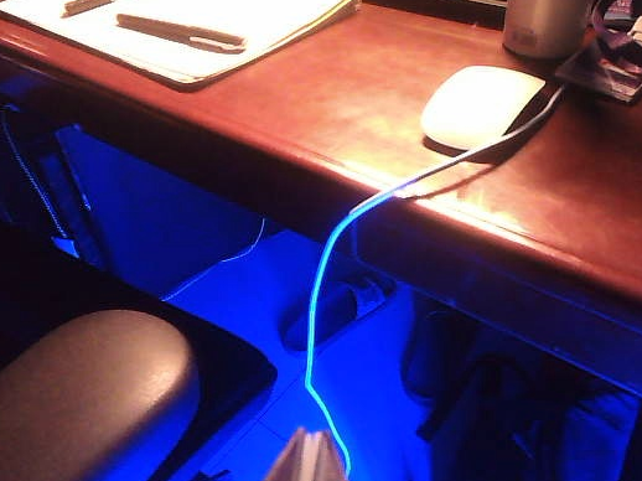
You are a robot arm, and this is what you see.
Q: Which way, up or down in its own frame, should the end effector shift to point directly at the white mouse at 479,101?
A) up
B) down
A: B)
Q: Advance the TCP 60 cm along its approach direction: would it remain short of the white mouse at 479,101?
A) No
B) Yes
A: A)
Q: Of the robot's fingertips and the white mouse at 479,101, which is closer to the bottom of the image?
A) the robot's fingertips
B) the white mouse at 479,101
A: A)
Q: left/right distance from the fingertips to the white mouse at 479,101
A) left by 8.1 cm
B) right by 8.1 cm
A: B)
